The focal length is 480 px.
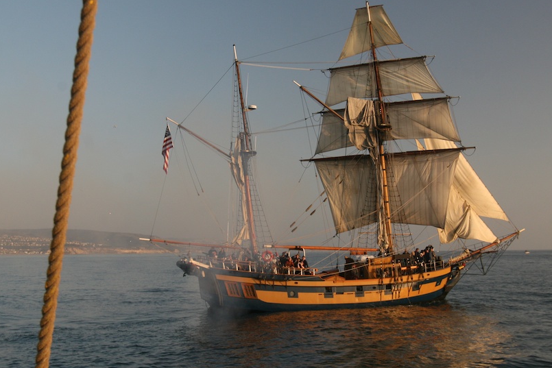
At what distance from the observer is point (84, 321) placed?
35752 mm

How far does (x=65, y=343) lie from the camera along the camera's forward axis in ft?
93.4

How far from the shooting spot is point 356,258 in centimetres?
4050

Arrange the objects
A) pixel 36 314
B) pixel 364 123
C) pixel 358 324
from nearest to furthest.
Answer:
pixel 358 324, pixel 36 314, pixel 364 123

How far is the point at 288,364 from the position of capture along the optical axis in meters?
22.8

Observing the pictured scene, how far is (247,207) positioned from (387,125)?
17.4m

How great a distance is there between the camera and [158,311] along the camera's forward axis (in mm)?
41418

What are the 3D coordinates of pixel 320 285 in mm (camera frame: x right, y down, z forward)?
(3434, 7812, 37051)

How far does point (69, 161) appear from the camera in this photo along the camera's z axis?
300cm

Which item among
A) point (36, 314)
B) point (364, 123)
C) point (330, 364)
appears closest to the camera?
point (330, 364)

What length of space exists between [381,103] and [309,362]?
110 ft

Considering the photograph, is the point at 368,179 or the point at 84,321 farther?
the point at 368,179

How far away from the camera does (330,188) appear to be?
50398 millimetres

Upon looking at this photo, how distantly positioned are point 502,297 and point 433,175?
14860 millimetres

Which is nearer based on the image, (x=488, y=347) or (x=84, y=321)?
(x=488, y=347)

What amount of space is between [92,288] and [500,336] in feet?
165

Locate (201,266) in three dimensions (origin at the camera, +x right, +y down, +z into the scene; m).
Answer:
(-5.99, 6.59, 38.47)

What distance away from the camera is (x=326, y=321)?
3345 centimetres

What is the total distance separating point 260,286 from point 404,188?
20.0 meters

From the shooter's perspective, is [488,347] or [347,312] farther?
[347,312]

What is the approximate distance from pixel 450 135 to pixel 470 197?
271 inches

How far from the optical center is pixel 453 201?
46.0 m

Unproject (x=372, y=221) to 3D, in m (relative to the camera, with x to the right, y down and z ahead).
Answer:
(9.81, 3.75, 48.78)
